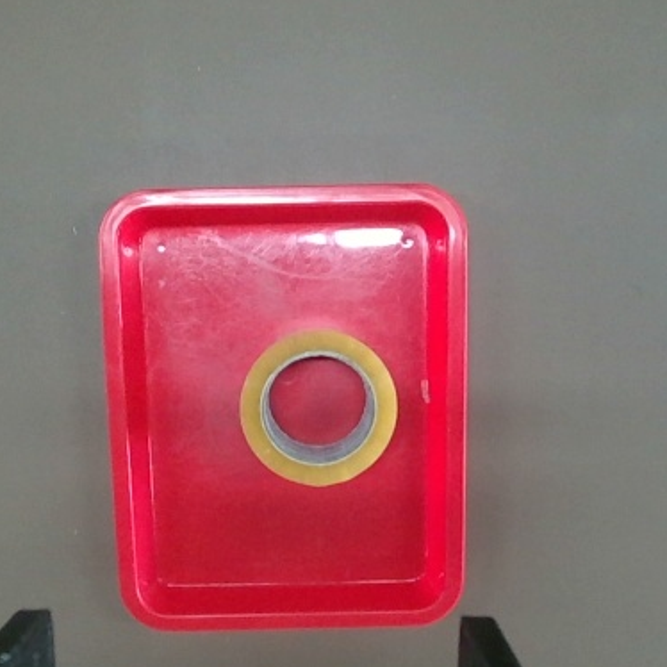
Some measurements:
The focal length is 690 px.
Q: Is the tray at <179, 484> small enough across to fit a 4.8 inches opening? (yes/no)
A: No.
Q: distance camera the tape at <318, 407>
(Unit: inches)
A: It's 21.4 inches away.
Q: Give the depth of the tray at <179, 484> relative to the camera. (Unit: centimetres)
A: Estimated at 55.1 centimetres.
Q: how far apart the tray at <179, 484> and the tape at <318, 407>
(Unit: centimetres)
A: They're about 12.7 centimetres apart.
